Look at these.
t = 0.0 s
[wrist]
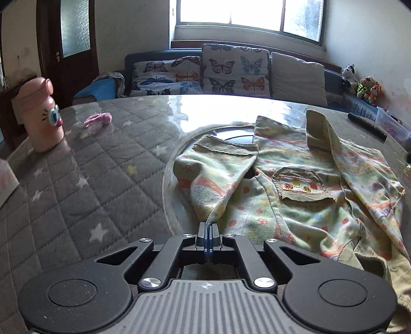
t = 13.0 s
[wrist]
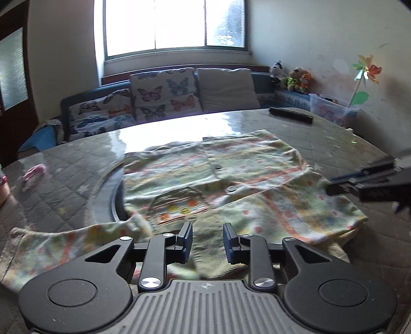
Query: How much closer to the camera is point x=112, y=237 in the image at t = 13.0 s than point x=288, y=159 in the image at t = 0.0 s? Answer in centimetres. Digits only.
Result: 9.1
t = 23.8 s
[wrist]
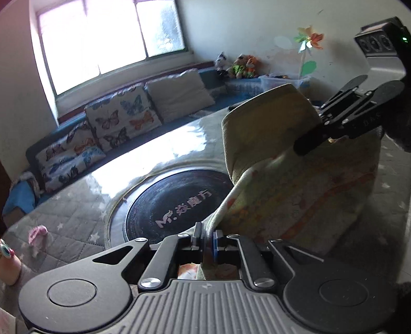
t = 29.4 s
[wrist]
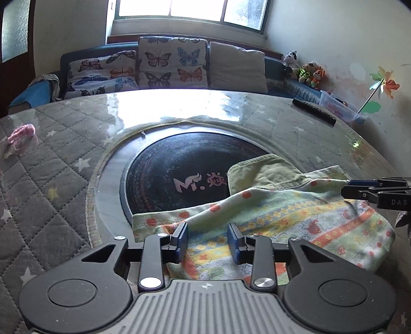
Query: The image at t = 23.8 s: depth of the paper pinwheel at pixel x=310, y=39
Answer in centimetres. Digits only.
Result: 117.4
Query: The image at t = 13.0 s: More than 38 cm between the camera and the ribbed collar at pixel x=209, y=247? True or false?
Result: false
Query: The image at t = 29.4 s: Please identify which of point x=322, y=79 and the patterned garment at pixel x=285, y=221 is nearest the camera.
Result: patterned garment at pixel x=285, y=221
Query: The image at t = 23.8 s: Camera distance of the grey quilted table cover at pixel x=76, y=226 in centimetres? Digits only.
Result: 34.4
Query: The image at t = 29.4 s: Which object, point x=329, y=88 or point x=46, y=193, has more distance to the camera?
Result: point x=329, y=88
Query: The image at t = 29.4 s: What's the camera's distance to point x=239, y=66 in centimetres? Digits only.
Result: 167.8
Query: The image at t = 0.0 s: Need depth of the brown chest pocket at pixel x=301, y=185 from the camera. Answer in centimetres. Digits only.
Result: 23.5
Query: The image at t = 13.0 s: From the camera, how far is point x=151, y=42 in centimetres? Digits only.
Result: 220.3
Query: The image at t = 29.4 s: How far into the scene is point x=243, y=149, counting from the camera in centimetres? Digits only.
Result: 31.2
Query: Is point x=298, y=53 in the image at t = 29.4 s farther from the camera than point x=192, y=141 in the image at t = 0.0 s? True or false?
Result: true
